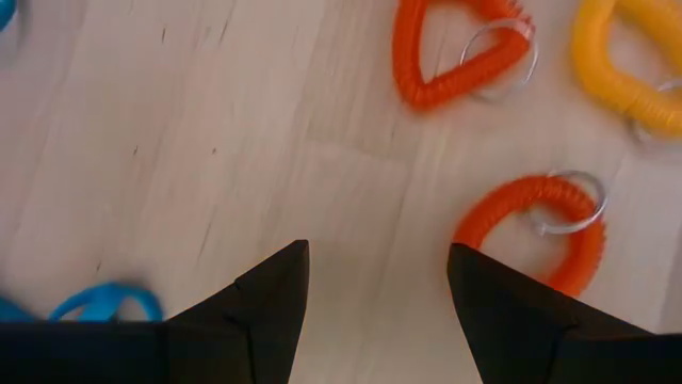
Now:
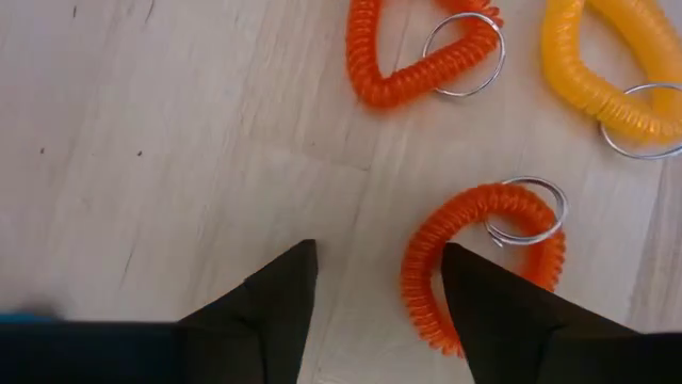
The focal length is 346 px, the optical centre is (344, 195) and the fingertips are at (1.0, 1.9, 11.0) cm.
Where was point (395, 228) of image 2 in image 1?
[438, 217]
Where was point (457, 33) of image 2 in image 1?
[493, 40]
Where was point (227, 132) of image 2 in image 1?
[287, 134]
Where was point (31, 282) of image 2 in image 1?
[125, 258]
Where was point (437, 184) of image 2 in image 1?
[476, 176]
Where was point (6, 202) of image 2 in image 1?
[109, 194]
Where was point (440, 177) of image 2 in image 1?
[479, 171]
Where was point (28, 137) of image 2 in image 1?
[126, 139]
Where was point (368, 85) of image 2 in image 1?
[412, 89]
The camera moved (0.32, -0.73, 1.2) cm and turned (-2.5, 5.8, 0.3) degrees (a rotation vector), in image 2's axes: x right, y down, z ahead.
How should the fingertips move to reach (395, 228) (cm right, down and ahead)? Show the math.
Same point in image 1: (438, 217)
Lens distortion: small
Corrected for the turn = (438, 217) rotated by (2.5, -5.8, -0.3) degrees = (401, 201)
Disparity in y = 201 - 228 = -27 px
Pixels from centre = 201 - 195 = 6 px
Depth = (focal length × move down - pixels from centre × move ahead) / disparity = (346 × (-0.73) - 6 × 1.2) / (-27) = (-252.58 - 7.2) / (-27) = -259.78 / (-27) = 9.6 cm
Right of the camera = (x - centre x) × depth / focal length = (395 - 344) × 9.6 / 346 = 1.4 cm
Down from the camera = (y - centre y) × depth / focal length = (228 - 195) × 9.6 / 346 = 0.9 cm
From the fingertips = (right, down, depth) - fingertips = (1.4, 0.9, 9.6) - (1.0, 1.9, 11.0) = (0.4, -1.0, -1.4) cm
Between the fingers? maybe
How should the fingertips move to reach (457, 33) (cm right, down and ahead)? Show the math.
Same point in image 1: (493, 40)
Lens distortion: small
Corrected for the turn = (493, 40) rotated by (2.5, -5.8, -0.3) degrees = (455, 27)
Disparity in y = 27 - 33 = -6 px, too small to triangulate
Estimated depth ≈ 10.1 cm
Right of the camera = (x - centre x) × depth / focal length = (457 - 344) × 10.1 / 346 = 3.3 cm
Down from the camera = (y - centre y) × depth / focal length = (33 - 195) × 10.1 / 346 = -4.7 cm
From the fingertips = (right, down, depth) - fingertips = (3.3, -4.7, 10.1) - (1.0, 1.9, 11.0) = (2.3, -6.6, -0.9) cm
Between the fingers? no
